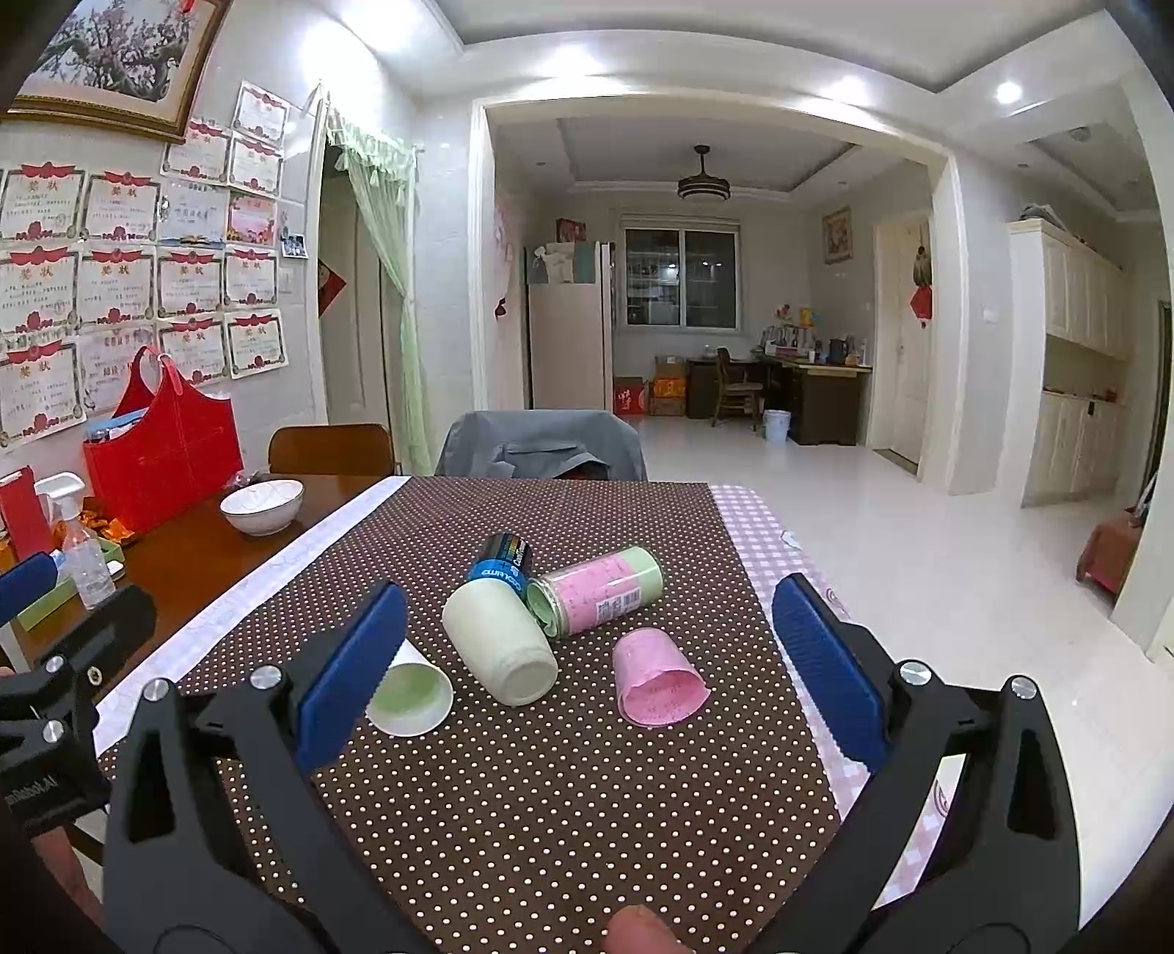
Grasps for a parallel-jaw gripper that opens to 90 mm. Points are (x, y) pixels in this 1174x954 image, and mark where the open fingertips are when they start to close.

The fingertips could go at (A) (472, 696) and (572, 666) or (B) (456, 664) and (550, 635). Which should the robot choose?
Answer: B

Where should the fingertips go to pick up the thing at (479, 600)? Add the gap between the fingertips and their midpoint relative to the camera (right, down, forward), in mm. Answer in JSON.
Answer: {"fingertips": [[449, 650], [544, 627]], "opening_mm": 87, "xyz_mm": [-79, 162, 362]}

